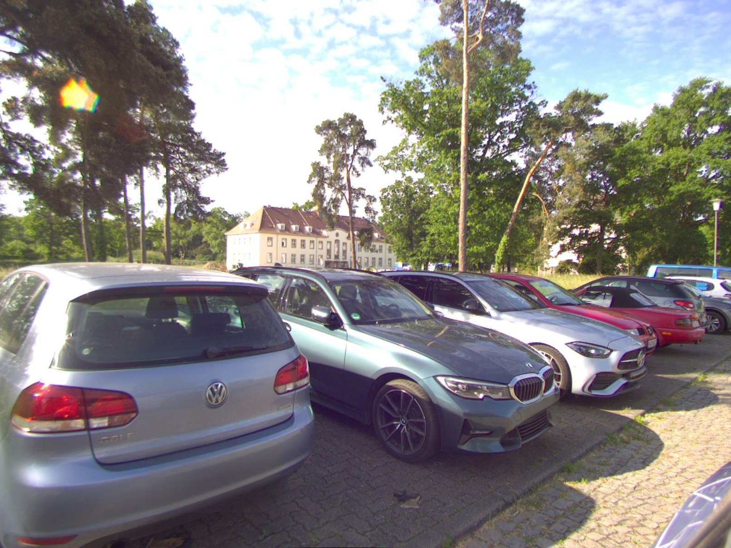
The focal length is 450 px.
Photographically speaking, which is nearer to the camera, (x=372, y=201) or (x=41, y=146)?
(x=41, y=146)

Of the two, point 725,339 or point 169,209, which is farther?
point 169,209

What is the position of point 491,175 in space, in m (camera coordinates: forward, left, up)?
(51.75, -14.16, 10.68)

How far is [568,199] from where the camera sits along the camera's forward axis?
48.3 metres

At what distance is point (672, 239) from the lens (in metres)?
54.7

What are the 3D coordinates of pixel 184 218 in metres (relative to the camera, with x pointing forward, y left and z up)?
(47.68, 19.41, 5.77)

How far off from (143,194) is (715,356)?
115ft

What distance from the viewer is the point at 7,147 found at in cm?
930

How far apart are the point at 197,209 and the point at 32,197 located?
40124mm

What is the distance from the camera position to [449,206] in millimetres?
51755

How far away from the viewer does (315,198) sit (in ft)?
195

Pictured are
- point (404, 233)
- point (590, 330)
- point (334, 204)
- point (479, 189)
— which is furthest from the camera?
point (404, 233)

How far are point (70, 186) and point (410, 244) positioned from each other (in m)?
74.3

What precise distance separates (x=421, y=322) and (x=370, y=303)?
5.31 feet

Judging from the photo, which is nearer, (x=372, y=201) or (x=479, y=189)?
(x=479, y=189)

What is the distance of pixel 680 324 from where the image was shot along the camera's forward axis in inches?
345

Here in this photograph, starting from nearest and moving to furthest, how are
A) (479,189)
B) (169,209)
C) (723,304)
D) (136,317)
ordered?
(136,317) < (723,304) < (169,209) < (479,189)

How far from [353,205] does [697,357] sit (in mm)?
55579

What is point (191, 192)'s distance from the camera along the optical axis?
46473 mm

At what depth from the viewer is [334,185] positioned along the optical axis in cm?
5927

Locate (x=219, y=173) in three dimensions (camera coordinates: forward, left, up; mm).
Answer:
(47018, 15452, 10207)

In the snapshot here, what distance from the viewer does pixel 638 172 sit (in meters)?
64.2

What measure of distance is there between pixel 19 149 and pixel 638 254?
76324 millimetres
